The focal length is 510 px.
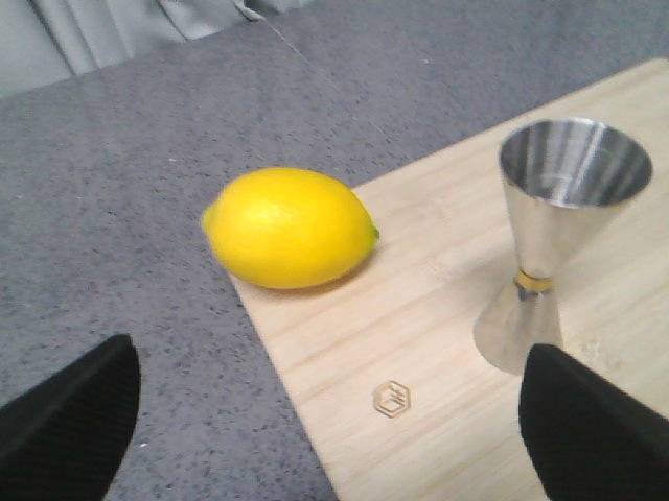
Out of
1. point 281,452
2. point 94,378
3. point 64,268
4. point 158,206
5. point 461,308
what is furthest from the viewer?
point 158,206

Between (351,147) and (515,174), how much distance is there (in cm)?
22.8

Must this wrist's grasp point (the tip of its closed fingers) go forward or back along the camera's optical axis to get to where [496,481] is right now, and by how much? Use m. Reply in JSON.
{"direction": "forward", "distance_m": 0.095}

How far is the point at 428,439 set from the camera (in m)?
0.225

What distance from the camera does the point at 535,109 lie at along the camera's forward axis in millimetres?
412

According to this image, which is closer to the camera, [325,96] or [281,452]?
[281,452]

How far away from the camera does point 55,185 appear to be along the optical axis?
40.6 centimetres

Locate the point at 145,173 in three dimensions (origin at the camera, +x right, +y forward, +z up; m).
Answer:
(-0.148, 0.404, 0.044)

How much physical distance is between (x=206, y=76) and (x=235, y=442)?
362 mm

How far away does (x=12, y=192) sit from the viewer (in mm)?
404

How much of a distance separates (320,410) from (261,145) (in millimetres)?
239

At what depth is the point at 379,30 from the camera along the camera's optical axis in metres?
0.532

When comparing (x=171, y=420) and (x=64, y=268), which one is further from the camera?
(x=64, y=268)

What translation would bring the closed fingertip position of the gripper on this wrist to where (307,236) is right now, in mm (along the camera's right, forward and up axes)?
(-13, 131, 30)

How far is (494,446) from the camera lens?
0.725ft

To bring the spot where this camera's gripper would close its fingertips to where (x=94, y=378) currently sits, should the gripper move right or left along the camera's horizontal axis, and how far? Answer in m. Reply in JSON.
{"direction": "left", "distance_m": 0.043}

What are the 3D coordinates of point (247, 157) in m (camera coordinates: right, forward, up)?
(-0.070, 0.407, 0.057)

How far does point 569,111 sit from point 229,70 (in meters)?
0.310

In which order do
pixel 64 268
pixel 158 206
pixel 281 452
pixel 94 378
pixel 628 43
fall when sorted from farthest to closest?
1. pixel 628 43
2. pixel 158 206
3. pixel 64 268
4. pixel 281 452
5. pixel 94 378

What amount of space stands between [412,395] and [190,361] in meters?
0.123

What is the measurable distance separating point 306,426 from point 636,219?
0.220 metres

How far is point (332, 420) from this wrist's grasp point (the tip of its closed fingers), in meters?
0.130

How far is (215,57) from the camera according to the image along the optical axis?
1.724 feet

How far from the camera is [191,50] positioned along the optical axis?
0.541 metres

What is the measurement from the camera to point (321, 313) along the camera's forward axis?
275 millimetres

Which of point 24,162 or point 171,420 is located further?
point 24,162

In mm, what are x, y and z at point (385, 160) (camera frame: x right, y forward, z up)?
(38, 387, 52)
